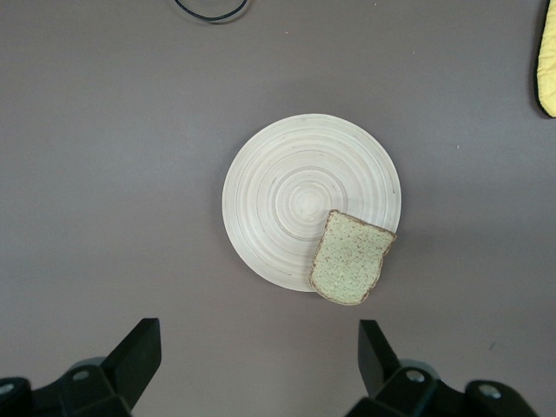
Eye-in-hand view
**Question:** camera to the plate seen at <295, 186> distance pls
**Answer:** The plate seen at <295, 186> sits about 60 cm away.

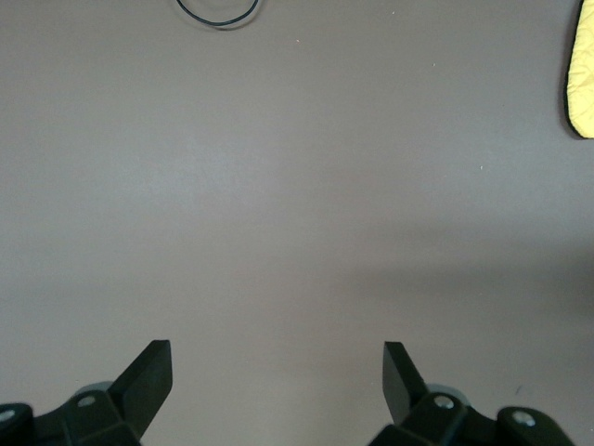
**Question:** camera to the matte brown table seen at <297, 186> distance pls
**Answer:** The matte brown table seen at <297, 186> sits about 58 cm away.

